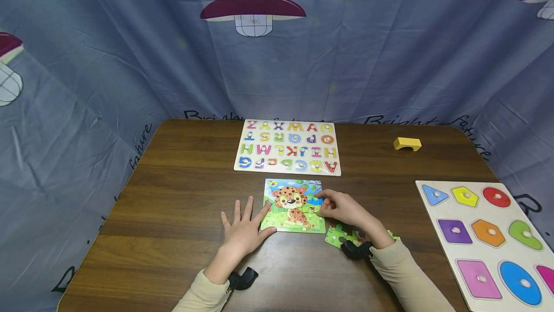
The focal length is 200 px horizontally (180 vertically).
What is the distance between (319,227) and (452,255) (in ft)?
0.914

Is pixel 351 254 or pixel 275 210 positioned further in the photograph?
pixel 275 210

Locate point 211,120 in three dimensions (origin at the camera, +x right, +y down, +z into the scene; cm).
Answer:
(-21.1, -13.5, 69.8)

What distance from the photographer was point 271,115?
2.232ft

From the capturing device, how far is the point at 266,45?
0.461 meters

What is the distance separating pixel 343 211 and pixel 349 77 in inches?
14.67

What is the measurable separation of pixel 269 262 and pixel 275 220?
0.317 feet

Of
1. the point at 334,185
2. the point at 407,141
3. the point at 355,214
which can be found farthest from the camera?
the point at 407,141

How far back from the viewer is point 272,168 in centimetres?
57.0

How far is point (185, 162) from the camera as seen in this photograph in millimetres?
599

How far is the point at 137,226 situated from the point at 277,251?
335 mm

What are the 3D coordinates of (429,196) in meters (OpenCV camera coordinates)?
(0.397, 0.111, 0.513)

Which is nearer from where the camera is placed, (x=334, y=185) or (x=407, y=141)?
(x=334, y=185)

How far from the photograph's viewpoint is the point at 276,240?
1.507 feet

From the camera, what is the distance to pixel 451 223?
46.8cm

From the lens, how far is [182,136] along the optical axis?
0.660m

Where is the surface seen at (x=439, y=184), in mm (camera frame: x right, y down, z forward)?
(437, 83, 532)

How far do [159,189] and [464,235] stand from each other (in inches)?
29.22

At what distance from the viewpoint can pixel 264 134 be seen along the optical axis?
65.0cm

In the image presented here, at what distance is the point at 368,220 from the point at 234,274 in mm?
278

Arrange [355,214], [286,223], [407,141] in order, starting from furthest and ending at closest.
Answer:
1. [407,141]
2. [286,223]
3. [355,214]

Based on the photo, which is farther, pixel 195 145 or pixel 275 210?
pixel 195 145

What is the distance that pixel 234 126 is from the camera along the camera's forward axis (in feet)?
2.219
